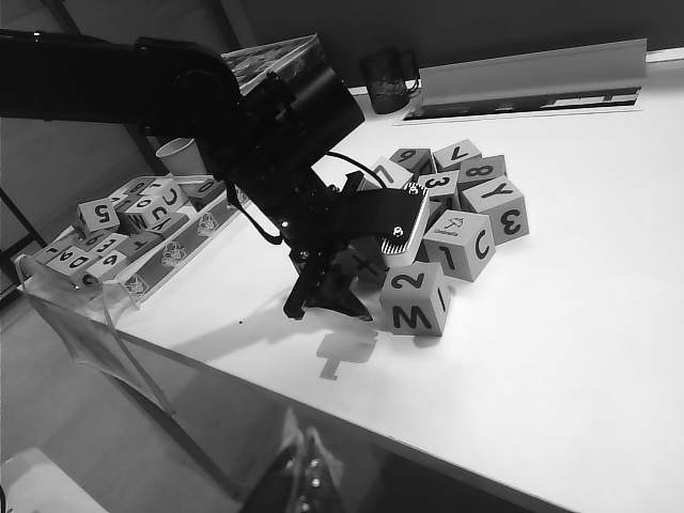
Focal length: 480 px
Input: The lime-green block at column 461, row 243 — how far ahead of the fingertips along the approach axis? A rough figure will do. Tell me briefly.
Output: 35 cm ahead.
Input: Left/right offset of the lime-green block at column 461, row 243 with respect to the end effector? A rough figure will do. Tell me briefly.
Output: It's 11 cm to the right.
